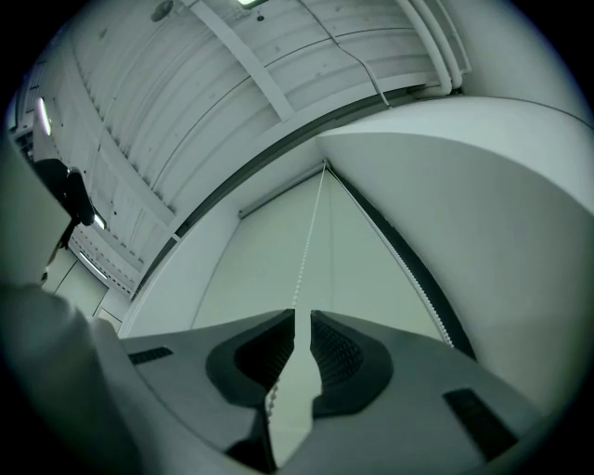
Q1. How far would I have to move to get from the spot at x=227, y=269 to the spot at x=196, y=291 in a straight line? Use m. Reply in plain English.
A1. 0.182 metres

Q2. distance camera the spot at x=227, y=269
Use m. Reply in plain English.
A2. The camera is 0.605 metres from the spot at x=227, y=269.

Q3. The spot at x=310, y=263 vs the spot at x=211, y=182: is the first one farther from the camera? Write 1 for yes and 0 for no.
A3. 0

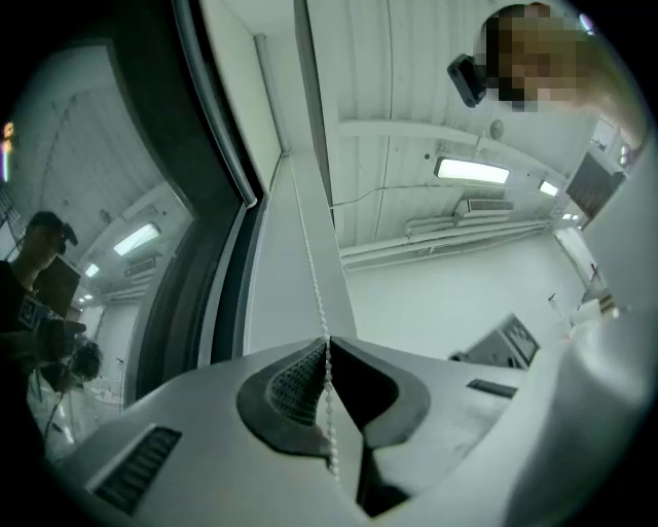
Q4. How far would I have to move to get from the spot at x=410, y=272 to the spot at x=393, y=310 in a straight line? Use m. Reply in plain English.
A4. 0.635 metres

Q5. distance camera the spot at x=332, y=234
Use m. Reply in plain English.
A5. The camera is 0.428 metres from the spot at x=332, y=234.

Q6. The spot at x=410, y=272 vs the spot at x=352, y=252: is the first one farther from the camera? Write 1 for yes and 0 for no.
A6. 1

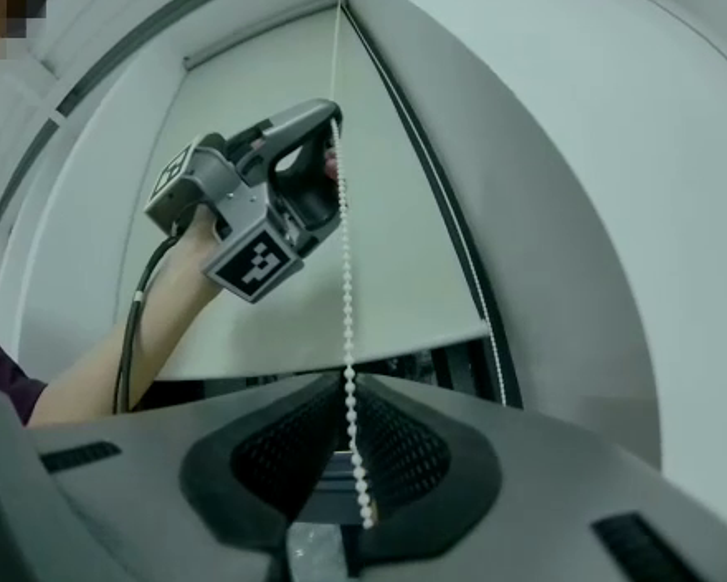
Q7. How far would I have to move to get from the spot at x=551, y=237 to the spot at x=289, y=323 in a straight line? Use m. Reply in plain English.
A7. 0.347 metres

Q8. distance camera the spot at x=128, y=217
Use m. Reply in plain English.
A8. The camera is 0.502 metres from the spot at x=128, y=217.

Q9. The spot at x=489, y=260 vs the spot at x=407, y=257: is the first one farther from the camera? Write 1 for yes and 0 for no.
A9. 0

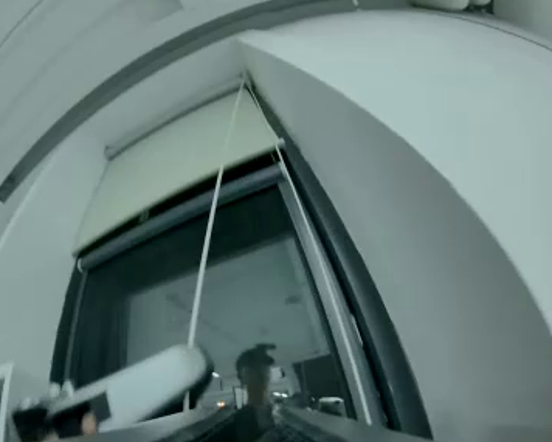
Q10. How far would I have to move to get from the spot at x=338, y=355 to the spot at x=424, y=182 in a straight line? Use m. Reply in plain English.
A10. 0.275 metres

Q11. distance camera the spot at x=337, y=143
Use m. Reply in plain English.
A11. The camera is 0.324 metres from the spot at x=337, y=143.

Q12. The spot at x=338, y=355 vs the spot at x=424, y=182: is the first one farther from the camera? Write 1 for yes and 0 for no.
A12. 1

